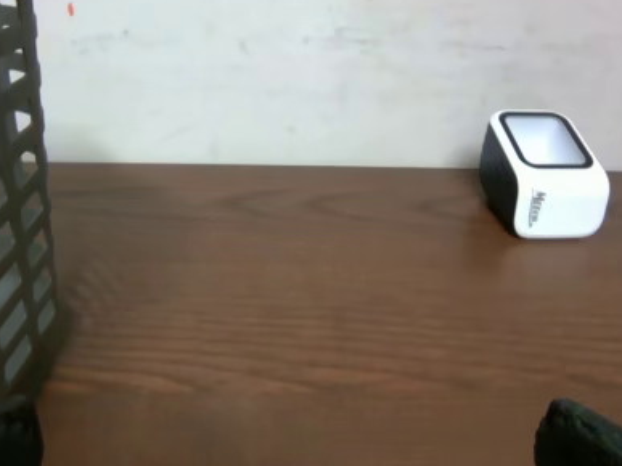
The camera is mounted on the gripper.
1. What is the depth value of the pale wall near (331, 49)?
0.541 m.
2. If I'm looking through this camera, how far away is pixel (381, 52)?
0.549 m.
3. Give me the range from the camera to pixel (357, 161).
0.612 m.
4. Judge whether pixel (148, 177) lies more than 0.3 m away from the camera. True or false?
True.
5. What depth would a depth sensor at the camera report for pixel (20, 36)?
0.228 m.
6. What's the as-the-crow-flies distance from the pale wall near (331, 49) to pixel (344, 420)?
0.381 m.
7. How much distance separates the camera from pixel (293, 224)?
0.499 m.
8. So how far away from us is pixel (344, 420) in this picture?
0.306 m.
